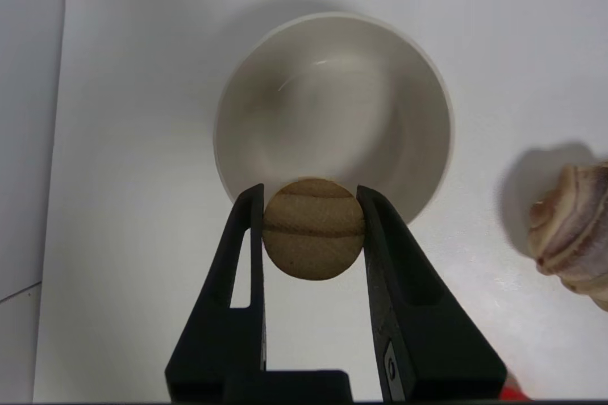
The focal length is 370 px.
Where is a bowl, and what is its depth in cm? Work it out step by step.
Pixel: (422, 102)
Opposite edges: (219, 98), (453, 127)
Span in the image = √((453 − 219)² + (127 − 98)²) = 236 px
Physical span ≈ 11.2 cm
Distance = focal length × physical span ÷ span in the image = 370 × 11.2 ÷ 236 = 17.6 cm
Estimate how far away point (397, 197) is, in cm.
20.4
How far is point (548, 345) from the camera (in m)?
0.230
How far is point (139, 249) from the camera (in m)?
0.271
